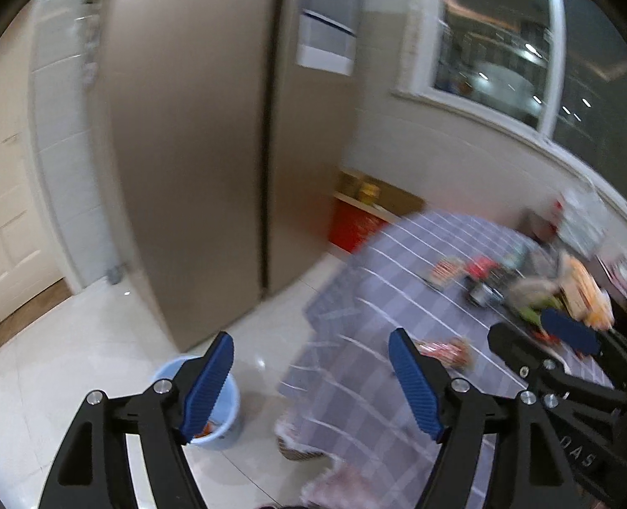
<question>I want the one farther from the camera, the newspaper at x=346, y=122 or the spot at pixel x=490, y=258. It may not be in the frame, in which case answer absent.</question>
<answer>absent</answer>
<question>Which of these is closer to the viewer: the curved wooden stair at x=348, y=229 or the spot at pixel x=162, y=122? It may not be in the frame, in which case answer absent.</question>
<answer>absent</answer>
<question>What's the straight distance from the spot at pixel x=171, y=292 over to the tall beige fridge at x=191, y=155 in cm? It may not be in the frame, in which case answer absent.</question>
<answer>approx. 39.4 cm</answer>
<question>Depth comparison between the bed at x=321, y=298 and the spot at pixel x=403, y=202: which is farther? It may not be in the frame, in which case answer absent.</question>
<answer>absent</answer>
